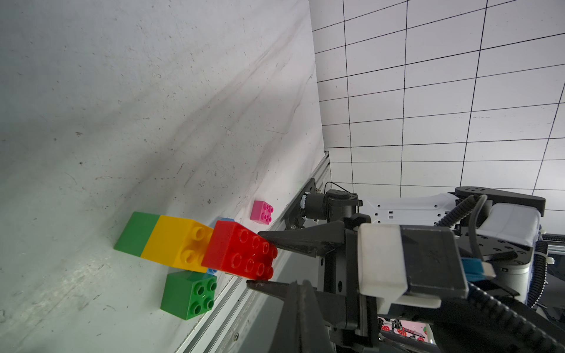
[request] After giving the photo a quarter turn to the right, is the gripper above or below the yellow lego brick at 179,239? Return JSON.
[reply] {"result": "below"}
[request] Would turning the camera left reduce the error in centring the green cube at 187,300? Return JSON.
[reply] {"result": "yes"}
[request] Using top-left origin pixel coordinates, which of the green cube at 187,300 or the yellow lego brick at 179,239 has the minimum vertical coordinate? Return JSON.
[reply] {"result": "the yellow lego brick"}
